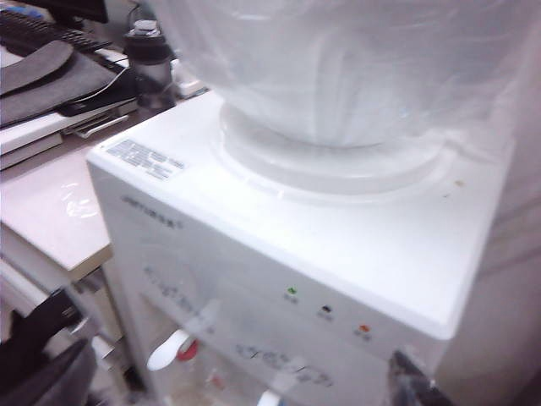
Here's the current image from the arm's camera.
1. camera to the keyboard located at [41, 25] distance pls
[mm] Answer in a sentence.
Seen from the camera, the keyboard located at [41, 25] lies at a depth of 1035mm.
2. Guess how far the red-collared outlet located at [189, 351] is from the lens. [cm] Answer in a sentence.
In camera coordinates, the red-collared outlet located at [189, 351] has a depth of 37.8cm.
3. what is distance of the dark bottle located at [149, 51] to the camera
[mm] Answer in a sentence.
Relative to the camera, the dark bottle located at [149, 51] sits at a depth of 650mm.
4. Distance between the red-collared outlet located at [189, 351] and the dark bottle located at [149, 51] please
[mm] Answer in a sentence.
Taking depth into account, the red-collared outlet located at [189, 351] and the dark bottle located at [149, 51] are 500mm apart.
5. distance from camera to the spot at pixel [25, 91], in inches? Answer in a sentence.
The estimated depth of the spot at pixel [25, 91] from the camera is 28.3in.
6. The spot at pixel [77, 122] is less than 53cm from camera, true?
no
